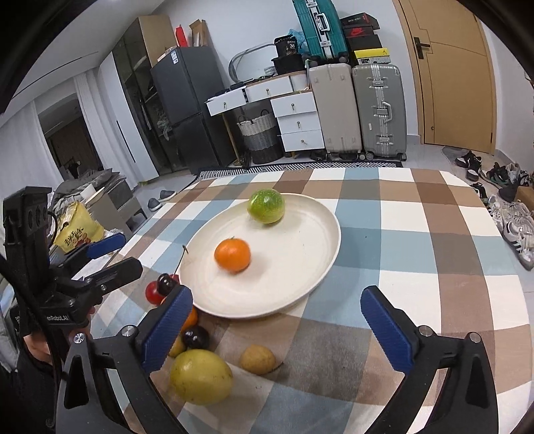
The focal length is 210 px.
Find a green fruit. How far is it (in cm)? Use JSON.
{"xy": [267, 205], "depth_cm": 29.7}
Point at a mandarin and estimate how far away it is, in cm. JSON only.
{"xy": [233, 255], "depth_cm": 25.0}
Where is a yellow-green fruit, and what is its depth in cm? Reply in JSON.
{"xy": [200, 376], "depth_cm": 12.6}
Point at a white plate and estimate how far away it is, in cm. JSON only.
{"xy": [300, 283], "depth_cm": 23.2}
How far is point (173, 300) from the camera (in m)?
0.086
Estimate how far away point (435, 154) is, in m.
1.465
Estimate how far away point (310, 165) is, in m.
1.809
